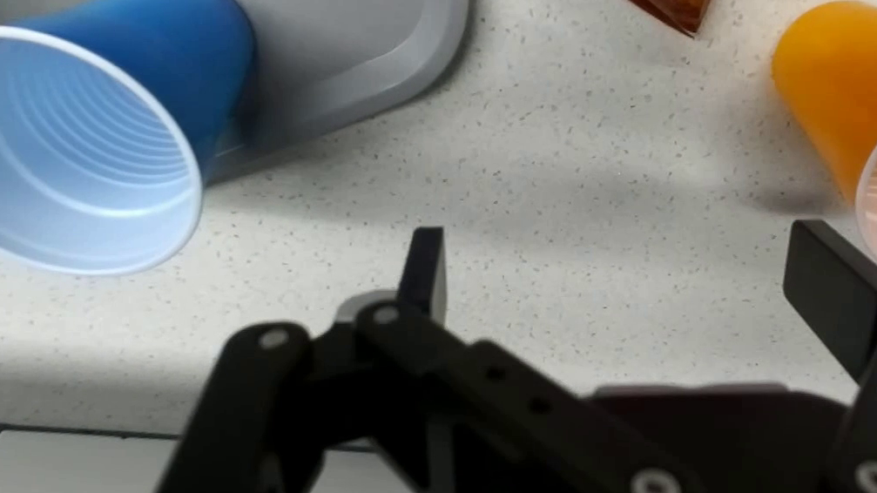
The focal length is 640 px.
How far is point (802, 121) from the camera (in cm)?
29.3
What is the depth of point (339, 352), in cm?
11.1
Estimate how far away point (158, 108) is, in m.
0.19
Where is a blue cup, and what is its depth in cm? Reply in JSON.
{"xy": [86, 94], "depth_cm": 25.8}
